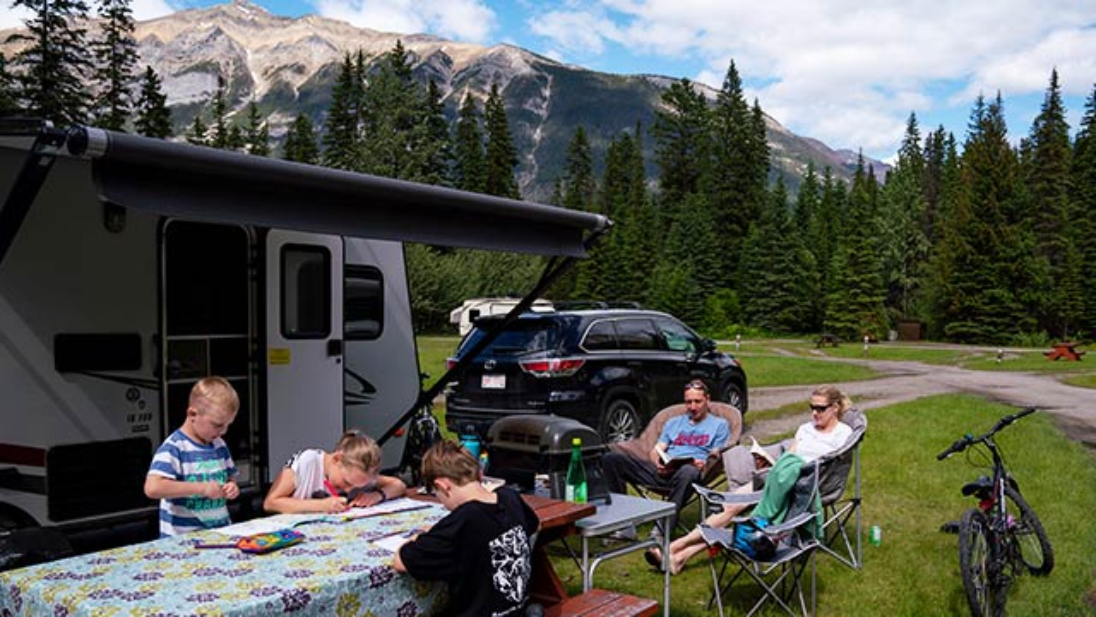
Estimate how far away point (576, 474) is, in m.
4.62
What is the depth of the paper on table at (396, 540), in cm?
328.1
